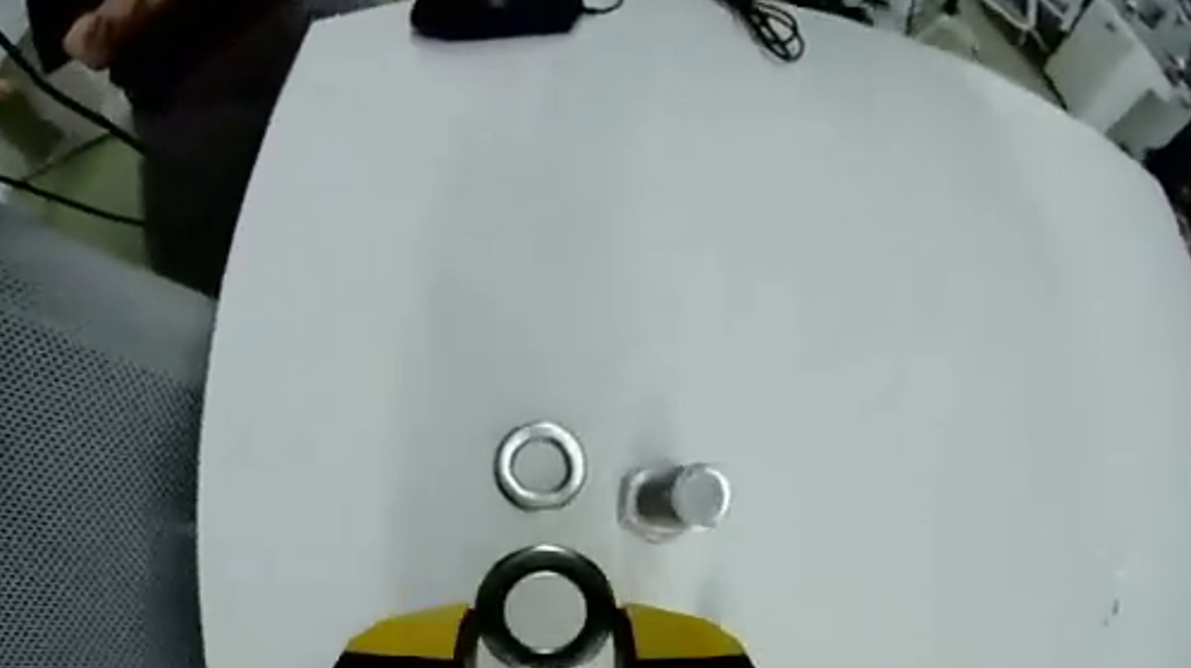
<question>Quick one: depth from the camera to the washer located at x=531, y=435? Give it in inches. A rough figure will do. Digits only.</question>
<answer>8</answer>
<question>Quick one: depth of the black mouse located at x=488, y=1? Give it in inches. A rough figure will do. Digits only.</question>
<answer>10</answer>
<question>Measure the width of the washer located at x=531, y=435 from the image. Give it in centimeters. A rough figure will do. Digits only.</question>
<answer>4</answer>
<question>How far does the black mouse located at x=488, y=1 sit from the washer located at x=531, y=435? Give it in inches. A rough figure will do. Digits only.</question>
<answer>11</answer>
